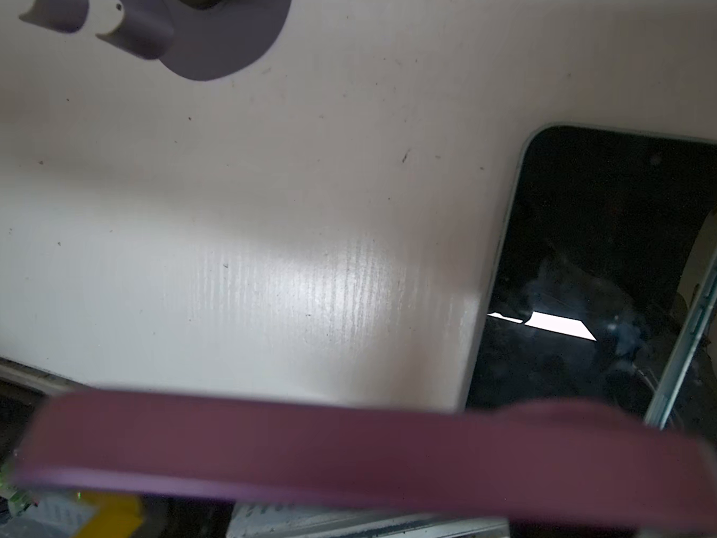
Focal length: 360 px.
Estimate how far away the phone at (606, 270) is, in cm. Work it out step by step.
Physical size ≈ 9.9 cm
Opposite edges: (577, 396), (638, 134)
Apparent size = √((638 − 577)² + (396 − 134)²) = 269 px
Depth = focal length × physical size ÷ apparent size = 360 × 9.9 ÷ 269 = 13.2 cm
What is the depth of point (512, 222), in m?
0.14
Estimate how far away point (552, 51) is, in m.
0.13
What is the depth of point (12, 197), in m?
0.22
